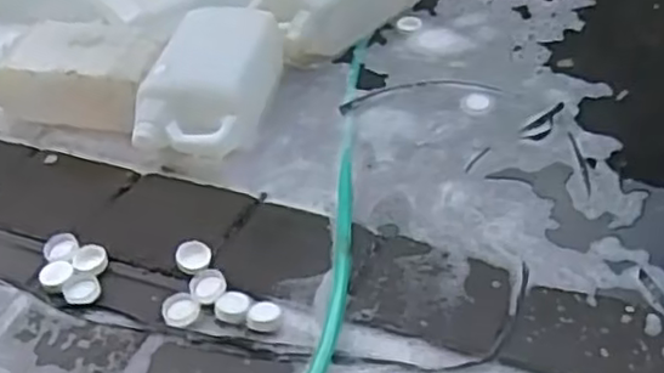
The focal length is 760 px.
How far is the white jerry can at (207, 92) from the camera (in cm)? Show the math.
Edges: (211, 6), (211, 159)
True size ~ 25.7 cm
Apparent size = 159 - 6 = 153 px
Distance from the camera = focal length * true size / apparent size = 760 * 25.7 / 153 = 127.7 cm
